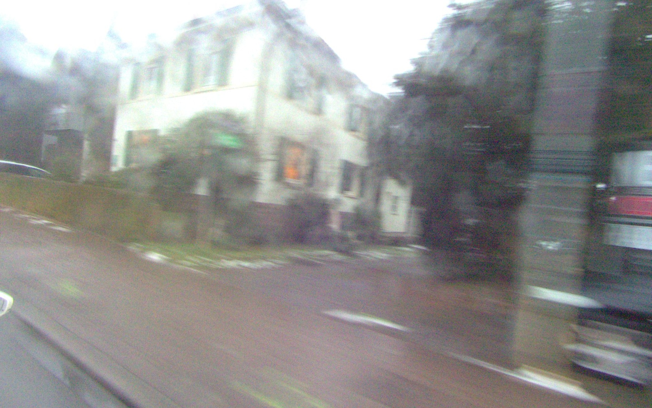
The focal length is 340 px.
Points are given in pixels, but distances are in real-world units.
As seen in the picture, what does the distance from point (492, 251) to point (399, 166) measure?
259 centimetres

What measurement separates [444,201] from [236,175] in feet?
19.7

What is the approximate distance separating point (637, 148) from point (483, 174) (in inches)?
90.0

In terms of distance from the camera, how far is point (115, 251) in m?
6.94

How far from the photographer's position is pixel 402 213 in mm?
22938

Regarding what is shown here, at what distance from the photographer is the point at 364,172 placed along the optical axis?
16936 millimetres

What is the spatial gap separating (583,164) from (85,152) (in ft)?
79.7

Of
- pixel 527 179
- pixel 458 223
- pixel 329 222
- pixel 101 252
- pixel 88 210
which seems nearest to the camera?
pixel 527 179

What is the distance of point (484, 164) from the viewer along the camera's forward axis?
5.68m

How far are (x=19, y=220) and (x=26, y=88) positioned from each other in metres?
10.5

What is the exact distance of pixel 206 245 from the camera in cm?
812

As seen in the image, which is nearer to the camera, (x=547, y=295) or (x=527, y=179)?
(x=547, y=295)

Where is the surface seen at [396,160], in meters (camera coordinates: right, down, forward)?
(1.45, -1.06, 7.04)

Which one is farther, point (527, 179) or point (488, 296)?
point (488, 296)

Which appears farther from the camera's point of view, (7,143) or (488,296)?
(7,143)

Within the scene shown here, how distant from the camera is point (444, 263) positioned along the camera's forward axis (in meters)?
7.71

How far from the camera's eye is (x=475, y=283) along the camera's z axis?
6.99m

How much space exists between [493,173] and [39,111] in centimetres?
2322

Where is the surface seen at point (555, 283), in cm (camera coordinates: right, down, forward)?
(222, 66, 326)

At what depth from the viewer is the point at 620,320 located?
3.25m

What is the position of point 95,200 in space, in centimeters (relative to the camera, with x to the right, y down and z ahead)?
(-557, -29, 804)

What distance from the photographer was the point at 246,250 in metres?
8.49

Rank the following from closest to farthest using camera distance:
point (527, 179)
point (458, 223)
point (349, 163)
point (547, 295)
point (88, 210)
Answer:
point (547, 295)
point (527, 179)
point (458, 223)
point (88, 210)
point (349, 163)
